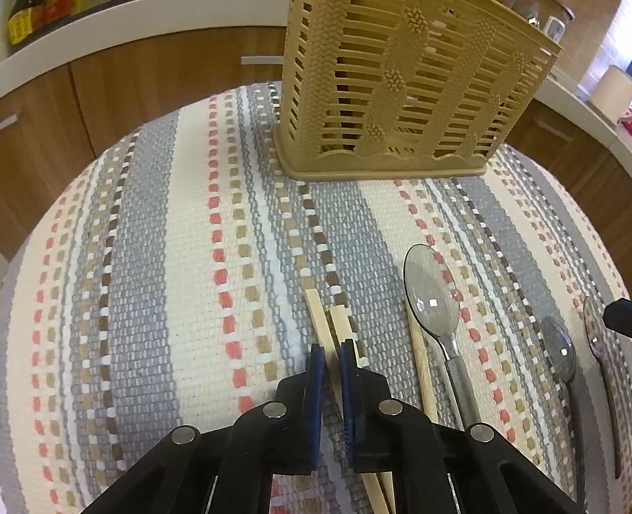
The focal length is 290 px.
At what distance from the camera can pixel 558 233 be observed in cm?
20.7

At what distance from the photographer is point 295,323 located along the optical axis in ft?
0.44

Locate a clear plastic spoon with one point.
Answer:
[431,293]

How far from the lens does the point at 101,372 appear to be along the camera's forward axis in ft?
0.35

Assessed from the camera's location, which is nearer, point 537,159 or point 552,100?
point 552,100

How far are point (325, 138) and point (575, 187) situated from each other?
0.79 meters

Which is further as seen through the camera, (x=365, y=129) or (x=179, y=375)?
(x=365, y=129)

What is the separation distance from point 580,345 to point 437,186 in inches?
6.69

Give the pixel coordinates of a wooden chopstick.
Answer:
(341, 340)

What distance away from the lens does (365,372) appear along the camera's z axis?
3.71 inches

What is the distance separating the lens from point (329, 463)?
0.10 m

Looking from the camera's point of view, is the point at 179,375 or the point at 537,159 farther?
the point at 537,159

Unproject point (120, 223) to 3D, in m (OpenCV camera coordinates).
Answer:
(-0.121, -0.023, 0.152)

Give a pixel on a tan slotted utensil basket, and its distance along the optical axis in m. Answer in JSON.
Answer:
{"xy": [405, 74], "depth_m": 0.131}

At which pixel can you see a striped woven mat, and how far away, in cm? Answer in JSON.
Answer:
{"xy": [166, 274], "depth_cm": 13.9}

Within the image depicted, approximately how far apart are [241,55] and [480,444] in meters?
0.37

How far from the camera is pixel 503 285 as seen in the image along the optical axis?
0.16 metres

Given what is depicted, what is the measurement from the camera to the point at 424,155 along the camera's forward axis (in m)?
0.19

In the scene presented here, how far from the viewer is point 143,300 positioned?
0.13 m

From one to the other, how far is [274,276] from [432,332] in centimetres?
8.4

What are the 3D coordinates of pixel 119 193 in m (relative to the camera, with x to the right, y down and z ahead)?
(-0.133, -0.046, 0.164)
